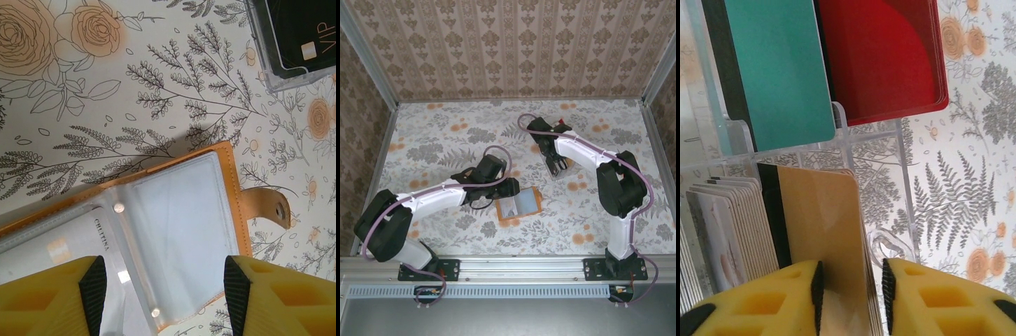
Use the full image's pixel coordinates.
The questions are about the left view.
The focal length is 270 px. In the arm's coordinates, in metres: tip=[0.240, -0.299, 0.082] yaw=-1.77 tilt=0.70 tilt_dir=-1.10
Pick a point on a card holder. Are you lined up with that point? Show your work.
Card holder: pixel (171, 203)
Where the gripper would land, going straight down: (105, 232)
Offset right in the picture ≈ 0.040 m
Offset up in the picture ≈ 0.011 m
Picture right, in the arm's axes = (cos(yaw), sin(yaw)) = (cos(-1.77), sin(-1.77)) = (-0.198, -0.980)
Picture up, in the arm's axes = (-sin(yaw), cos(yaw)) = (0.980, -0.198)
Move = offset right · picture right + offset up · picture up = 0.040 · (-0.198, -0.980) + 0.011 · (0.980, -0.198) = (0.003, -0.041) m
New position = tip + move = (0.240, -0.299) + (0.003, -0.041) = (0.243, -0.340) m
Length of the move = √(0.003² + (-0.041)²) = 0.041 m
Lined up (within 0.02 m)? 0.041 ≥ 0.02, so no
